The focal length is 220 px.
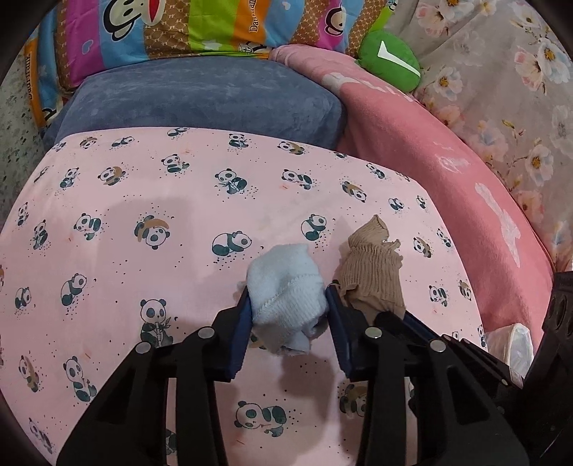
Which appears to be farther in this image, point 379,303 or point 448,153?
point 448,153

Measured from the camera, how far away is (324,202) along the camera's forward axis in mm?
233

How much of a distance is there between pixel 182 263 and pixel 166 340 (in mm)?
59

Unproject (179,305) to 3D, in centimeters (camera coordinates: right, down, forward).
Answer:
(-7.8, 4.9, 13.4)

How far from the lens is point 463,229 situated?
1.150 feet

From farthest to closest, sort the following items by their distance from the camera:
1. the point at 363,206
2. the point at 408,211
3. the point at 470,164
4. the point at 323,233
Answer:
the point at 470,164
the point at 408,211
the point at 363,206
the point at 323,233

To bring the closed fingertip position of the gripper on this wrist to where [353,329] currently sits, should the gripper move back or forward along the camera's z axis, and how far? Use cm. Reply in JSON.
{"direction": "back", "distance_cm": 5.0}

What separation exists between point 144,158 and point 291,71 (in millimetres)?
602

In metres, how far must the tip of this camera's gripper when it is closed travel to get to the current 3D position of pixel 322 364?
0.065

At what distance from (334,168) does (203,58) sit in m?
0.610

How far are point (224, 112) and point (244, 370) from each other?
1.343 feet

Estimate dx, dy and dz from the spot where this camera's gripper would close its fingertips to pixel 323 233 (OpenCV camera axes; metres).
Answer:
(0.031, -0.036, 0.078)

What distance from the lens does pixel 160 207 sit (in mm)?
172

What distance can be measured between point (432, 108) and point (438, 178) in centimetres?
78.2

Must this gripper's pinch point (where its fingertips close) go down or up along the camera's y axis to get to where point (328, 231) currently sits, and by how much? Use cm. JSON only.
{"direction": "up", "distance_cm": 3.8}

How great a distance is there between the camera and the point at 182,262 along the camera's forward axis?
15.3cm

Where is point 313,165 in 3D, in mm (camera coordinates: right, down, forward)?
(28, -87, 266)

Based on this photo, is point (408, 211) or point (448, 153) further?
point (448, 153)

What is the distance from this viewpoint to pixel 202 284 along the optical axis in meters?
0.149

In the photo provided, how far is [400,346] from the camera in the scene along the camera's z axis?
0.066 meters

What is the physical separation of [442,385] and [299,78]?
2.322ft

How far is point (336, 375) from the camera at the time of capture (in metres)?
0.139

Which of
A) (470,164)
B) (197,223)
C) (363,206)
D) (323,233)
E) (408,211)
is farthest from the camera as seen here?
(470,164)

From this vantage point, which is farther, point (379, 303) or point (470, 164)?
point (470, 164)

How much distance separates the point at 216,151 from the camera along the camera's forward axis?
23.2cm

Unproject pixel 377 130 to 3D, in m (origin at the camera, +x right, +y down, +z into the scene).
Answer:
(0.209, -0.255, 0.464)

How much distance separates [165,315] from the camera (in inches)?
5.00
